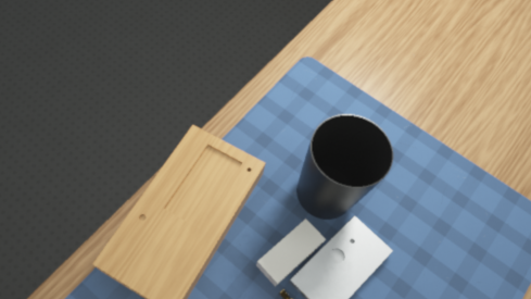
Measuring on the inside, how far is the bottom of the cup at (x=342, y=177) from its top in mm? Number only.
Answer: 115
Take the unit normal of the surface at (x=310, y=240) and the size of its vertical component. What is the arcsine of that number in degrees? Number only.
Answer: 90
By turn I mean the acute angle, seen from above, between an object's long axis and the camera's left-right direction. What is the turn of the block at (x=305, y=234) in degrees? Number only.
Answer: 43
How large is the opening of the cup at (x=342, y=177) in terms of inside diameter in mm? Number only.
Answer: 86
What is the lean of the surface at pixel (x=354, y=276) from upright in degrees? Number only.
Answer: 90
